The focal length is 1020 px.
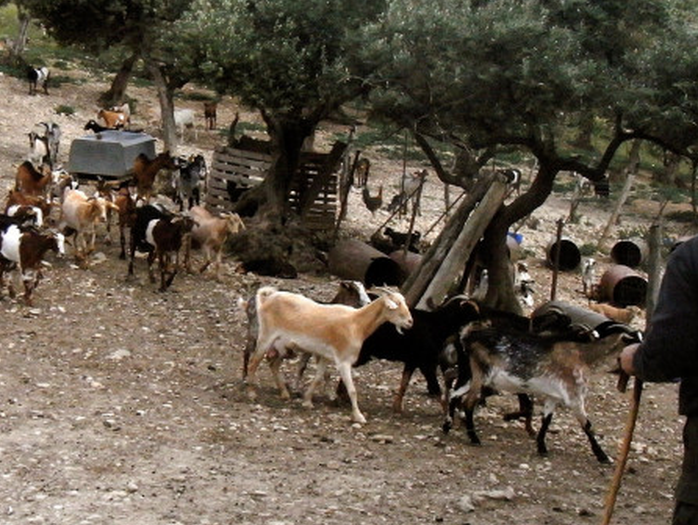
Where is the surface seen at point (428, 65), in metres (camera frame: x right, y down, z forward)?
(1.09, -2.70, 13.92)

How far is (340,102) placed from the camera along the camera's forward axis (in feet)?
53.4

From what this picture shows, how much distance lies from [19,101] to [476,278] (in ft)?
61.8

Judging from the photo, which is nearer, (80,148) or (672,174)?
(80,148)

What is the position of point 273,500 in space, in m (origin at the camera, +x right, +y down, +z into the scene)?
(-0.50, 1.59, 6.84)

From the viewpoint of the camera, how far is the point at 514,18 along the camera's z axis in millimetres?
13187

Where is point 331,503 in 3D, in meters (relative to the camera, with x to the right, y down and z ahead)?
(-0.12, 1.63, 6.91)

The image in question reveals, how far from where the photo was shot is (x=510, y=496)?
760 cm

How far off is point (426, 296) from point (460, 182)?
2591mm

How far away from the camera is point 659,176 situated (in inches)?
1342

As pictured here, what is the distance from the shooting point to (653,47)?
13.3m

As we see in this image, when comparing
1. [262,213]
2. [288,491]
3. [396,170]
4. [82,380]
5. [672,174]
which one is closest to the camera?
[288,491]

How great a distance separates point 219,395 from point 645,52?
754 centimetres

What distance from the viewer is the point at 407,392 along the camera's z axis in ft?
35.3

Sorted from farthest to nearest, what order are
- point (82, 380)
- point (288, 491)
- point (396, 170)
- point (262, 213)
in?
point (396, 170) > point (262, 213) > point (82, 380) > point (288, 491)

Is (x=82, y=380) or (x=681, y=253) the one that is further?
(x=82, y=380)

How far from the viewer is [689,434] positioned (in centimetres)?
396

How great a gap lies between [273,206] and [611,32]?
20.4 ft

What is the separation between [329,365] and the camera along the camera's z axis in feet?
31.6

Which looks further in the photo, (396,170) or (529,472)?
(396,170)

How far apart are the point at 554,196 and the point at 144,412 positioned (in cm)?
2236

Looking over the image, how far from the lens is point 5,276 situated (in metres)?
12.3

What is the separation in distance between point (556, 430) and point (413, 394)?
61.9 inches
